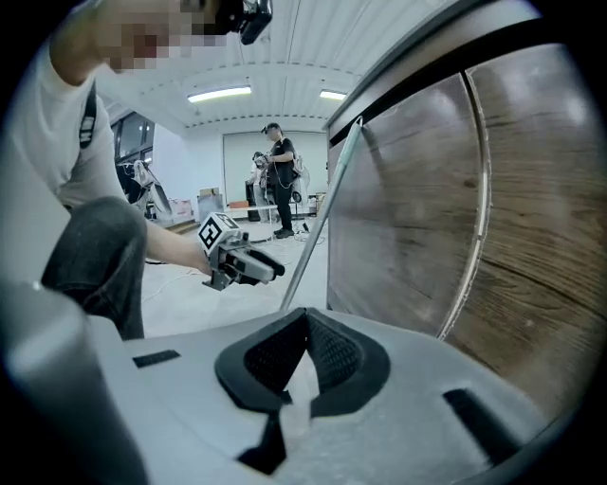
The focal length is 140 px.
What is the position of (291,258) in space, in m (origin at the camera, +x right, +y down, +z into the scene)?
(-0.121, 0.178, 1.300)

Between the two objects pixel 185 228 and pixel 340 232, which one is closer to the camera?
pixel 340 232

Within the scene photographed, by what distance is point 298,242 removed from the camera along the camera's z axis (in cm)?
173.5

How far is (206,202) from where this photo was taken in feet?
10.439

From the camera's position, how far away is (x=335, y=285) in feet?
1.514

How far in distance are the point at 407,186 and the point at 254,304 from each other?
79.7 centimetres

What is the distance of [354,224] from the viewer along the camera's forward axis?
12.81 inches

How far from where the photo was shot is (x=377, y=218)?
24.9 centimetres

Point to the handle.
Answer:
(317,236)

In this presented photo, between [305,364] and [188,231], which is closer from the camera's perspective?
[305,364]

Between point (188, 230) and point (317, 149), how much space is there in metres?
4.200

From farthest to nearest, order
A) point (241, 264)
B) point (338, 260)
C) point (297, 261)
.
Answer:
point (297, 261) > point (338, 260) > point (241, 264)

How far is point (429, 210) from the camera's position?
0.489 ft

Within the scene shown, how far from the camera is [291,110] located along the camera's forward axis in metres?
3.099

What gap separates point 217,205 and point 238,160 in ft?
4.883

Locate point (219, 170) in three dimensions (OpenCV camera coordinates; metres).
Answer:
(-2.506, -1.992, 3.633)

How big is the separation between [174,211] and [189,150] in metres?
2.040

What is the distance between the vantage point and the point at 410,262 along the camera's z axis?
0.607 feet
